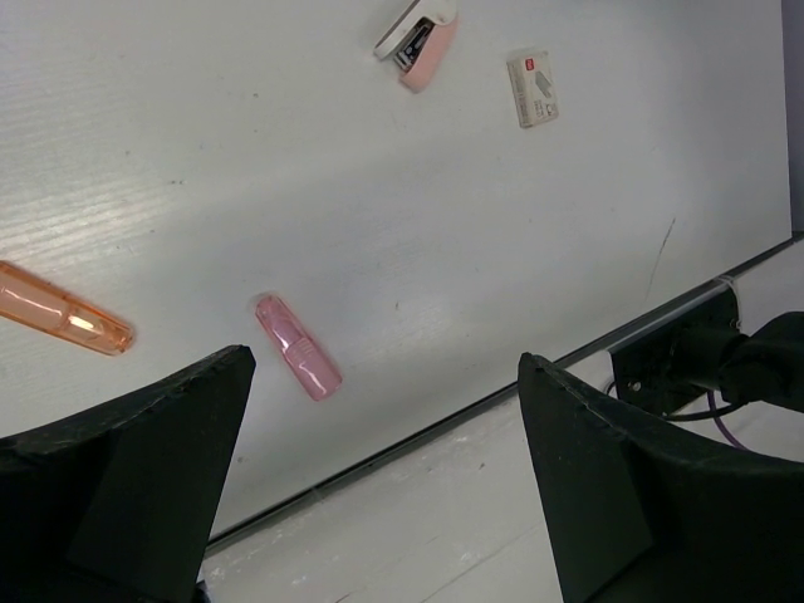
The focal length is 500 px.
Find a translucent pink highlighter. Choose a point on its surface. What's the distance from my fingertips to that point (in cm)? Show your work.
Where the fingertips would meet: at (381, 361), depth ≈ 14.9 cm
Translucent pink highlighter: at (308, 361), depth ≈ 35.3 cm
Forward = object depth - fingertip depth = 35.3 - 14.9 = 20.4 cm
Right of the fingertips ≈ -6.1 cm
Down from the fingertips ≈ 2.3 cm
Total distance = sqrt(forward^2 + right^2 + down^2) = sqrt(20.4^2 + (-6.1)^2 + 2.3^2) = 21.4 cm
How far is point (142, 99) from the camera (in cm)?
29.7
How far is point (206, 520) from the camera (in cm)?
12.0
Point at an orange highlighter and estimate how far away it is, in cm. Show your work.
Pixel: (32, 302)
Opposite edges: (51, 334), (69, 294)
Apparent size = sqrt((69 - 51)^2 + (334 - 294)^2) = 44 px
True size ≈ 2.5 cm
Depth = focal length * true size / apparent size = 500 * 2.5 / 44 = 28.4 cm
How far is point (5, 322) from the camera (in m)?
0.28
